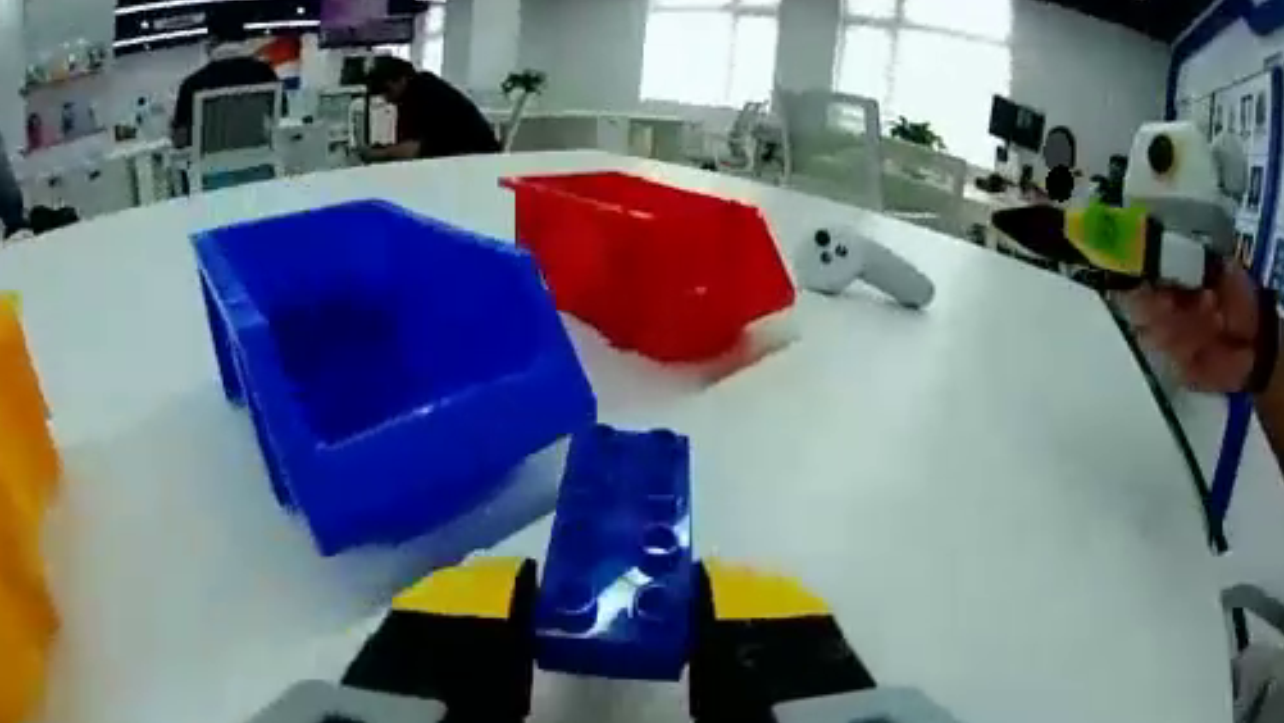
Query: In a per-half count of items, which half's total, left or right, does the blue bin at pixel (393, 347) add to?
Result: Left
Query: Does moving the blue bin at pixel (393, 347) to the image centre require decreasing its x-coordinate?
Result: No
